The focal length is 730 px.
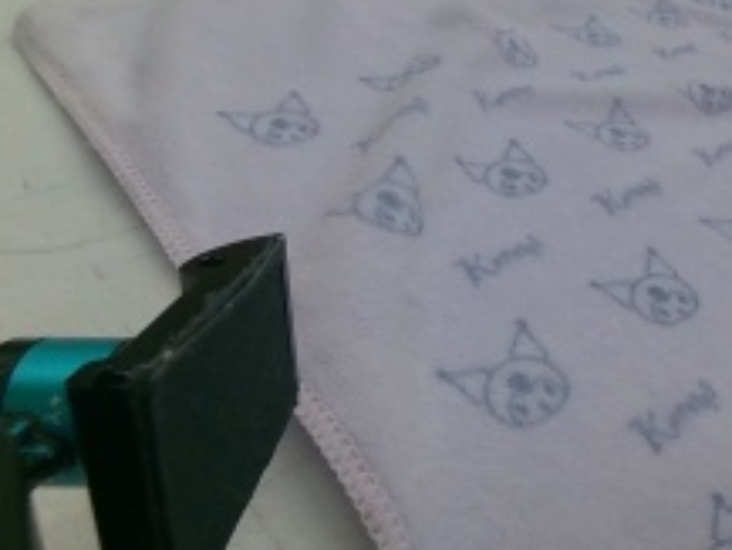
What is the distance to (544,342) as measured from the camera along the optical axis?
18.0cm

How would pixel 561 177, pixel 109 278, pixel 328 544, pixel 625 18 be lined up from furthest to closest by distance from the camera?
1. pixel 625 18
2. pixel 561 177
3. pixel 109 278
4. pixel 328 544

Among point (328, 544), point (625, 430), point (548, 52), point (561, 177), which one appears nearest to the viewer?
point (328, 544)

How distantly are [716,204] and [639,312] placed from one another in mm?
67

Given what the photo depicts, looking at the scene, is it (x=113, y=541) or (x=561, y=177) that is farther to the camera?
(x=561, y=177)

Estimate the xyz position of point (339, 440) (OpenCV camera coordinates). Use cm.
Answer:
(-0.5, 3.2, 14.9)

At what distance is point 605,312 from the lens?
190mm

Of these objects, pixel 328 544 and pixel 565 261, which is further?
pixel 565 261

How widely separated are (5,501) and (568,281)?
15.9 cm

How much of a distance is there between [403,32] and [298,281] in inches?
5.80

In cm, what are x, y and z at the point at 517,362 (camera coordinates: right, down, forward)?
(3.7, 2.1, 17.5)

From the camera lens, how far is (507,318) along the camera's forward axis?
0.185 metres

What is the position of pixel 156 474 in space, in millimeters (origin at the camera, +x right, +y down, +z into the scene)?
(-18, 17, 69)

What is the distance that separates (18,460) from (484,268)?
5.73 inches

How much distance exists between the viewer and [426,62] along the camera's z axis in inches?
10.90

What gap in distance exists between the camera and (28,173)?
21.0 centimetres

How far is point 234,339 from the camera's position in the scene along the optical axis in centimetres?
8.3

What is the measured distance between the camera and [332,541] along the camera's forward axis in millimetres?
142

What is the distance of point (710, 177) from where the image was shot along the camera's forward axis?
0.788 ft

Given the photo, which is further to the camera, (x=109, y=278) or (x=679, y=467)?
(x=109, y=278)

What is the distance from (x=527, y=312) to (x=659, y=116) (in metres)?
0.128

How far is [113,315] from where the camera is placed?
6.98 inches

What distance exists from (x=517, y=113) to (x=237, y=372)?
198mm
